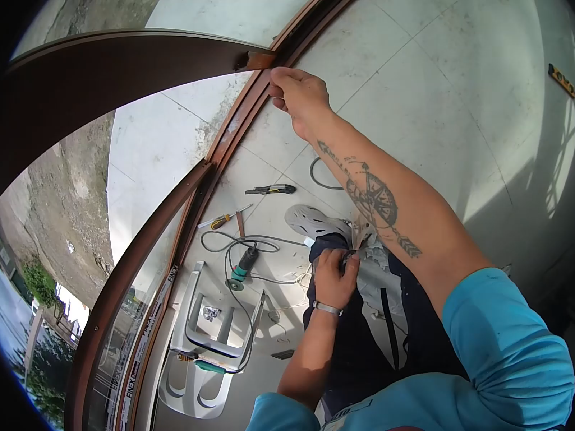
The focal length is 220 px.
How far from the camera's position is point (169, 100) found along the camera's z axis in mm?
606

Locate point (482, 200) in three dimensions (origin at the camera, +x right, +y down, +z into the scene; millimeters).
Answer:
(809, -59, 661)

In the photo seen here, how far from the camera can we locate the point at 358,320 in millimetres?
534

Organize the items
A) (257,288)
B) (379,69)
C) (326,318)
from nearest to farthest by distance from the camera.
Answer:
(326,318)
(379,69)
(257,288)

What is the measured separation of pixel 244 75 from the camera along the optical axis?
0.537 metres

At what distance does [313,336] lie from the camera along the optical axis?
343 mm

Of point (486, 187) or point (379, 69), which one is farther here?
point (486, 187)

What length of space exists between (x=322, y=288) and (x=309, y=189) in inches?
16.68

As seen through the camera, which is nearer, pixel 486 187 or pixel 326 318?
pixel 326 318

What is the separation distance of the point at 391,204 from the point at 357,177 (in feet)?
0.157

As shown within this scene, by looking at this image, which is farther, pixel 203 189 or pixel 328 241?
pixel 203 189

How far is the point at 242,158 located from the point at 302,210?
0.272 m

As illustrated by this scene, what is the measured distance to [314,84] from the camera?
10.15 inches

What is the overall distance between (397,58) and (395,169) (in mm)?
484

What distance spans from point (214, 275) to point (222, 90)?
95.1cm

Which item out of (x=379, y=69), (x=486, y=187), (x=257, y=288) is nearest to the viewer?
(x=379, y=69)

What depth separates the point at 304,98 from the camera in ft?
0.832

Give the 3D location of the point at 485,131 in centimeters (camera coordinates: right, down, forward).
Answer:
(66.1, -29.2, 48.6)

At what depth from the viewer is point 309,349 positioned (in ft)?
1.091

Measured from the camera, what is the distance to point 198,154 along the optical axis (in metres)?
0.712

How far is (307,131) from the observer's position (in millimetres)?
270

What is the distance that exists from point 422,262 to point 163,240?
3.845 ft

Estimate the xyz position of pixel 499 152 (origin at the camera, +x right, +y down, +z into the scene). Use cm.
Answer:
(78.1, -23.7, 51.4)
